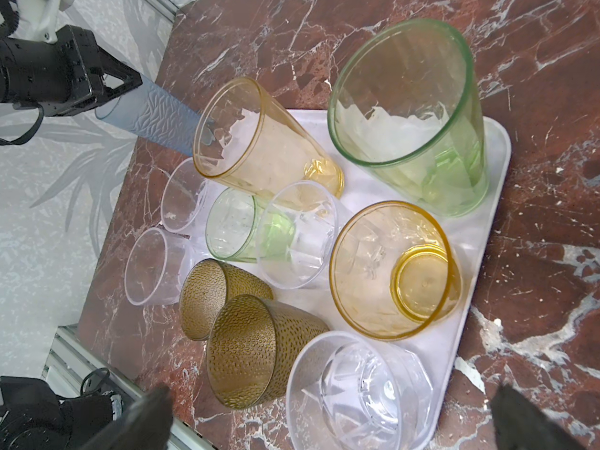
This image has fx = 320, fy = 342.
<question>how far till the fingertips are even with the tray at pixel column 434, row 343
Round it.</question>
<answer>13 cm</answer>
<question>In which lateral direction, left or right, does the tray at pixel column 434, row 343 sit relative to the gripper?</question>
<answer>right</answer>
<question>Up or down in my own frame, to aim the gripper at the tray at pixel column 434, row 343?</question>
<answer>down</answer>
